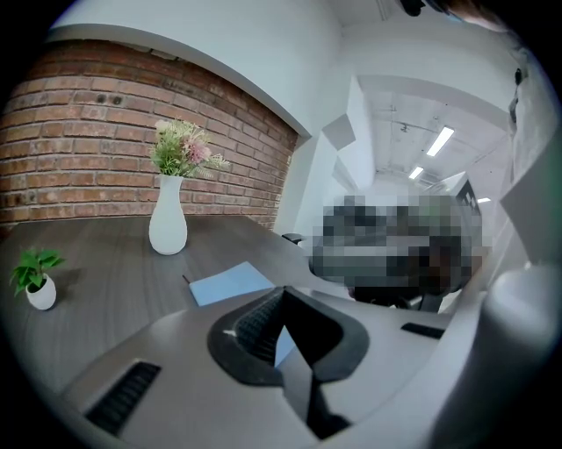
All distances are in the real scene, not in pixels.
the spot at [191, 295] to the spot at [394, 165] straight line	242.4 in
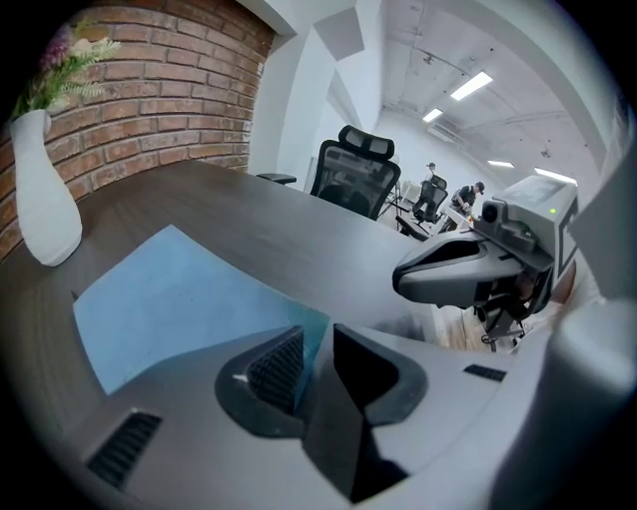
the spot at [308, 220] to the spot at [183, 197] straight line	10.2 in
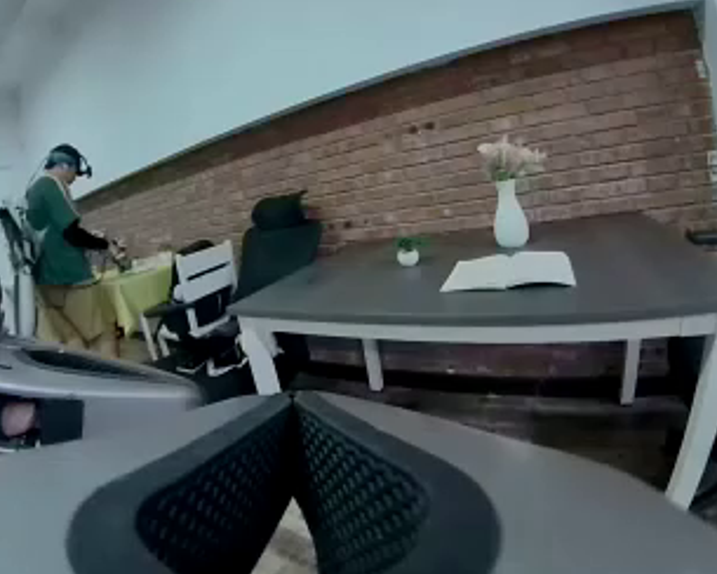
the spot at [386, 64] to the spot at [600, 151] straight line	33.8 in
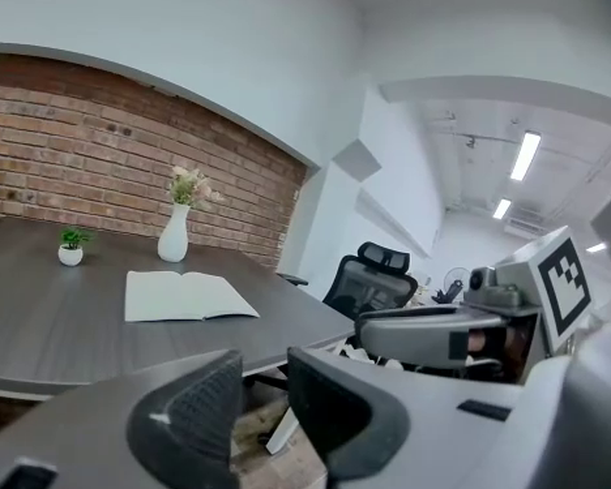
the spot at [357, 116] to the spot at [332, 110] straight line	8.1 in
